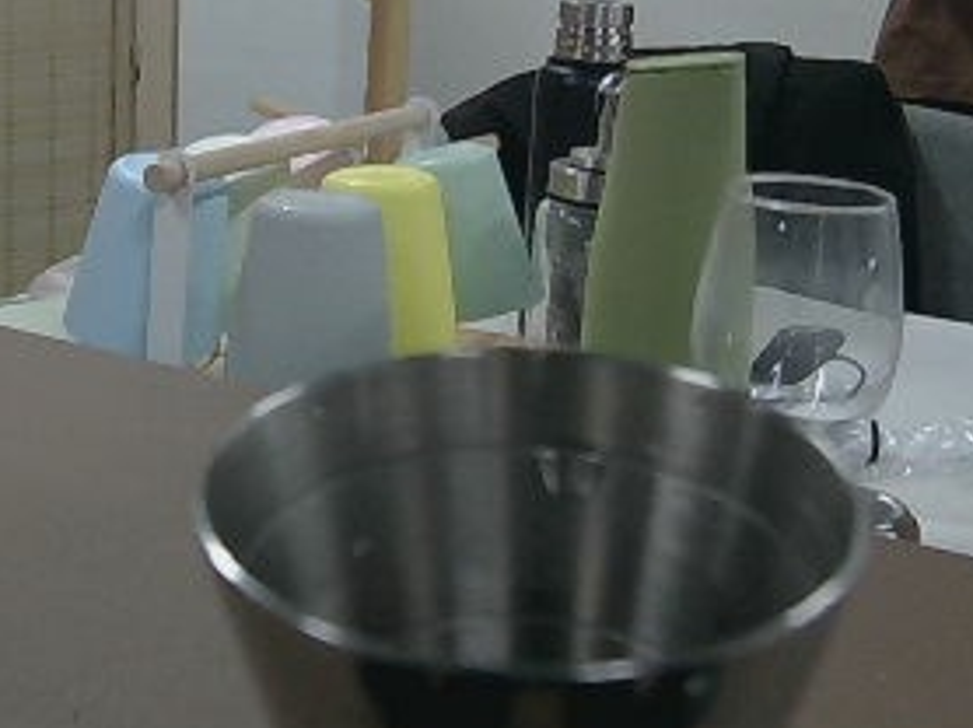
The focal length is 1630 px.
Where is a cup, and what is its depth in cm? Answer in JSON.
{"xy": [533, 586], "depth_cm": 13.0}
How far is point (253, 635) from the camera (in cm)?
10.9
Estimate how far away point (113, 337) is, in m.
0.737
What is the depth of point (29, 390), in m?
0.616
